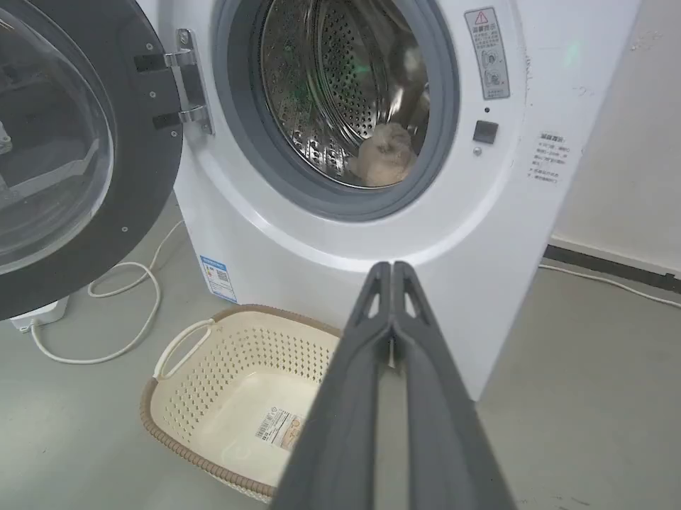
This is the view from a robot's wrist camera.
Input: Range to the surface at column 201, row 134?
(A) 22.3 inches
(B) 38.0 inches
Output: A
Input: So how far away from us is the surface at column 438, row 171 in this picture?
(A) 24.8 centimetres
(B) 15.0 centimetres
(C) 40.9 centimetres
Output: C
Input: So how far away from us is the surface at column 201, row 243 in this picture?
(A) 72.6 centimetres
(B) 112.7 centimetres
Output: A
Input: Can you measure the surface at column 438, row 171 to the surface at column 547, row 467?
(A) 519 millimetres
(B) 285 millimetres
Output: A
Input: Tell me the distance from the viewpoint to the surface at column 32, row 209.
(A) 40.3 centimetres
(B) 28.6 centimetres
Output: A
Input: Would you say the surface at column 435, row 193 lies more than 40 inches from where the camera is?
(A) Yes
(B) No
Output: B
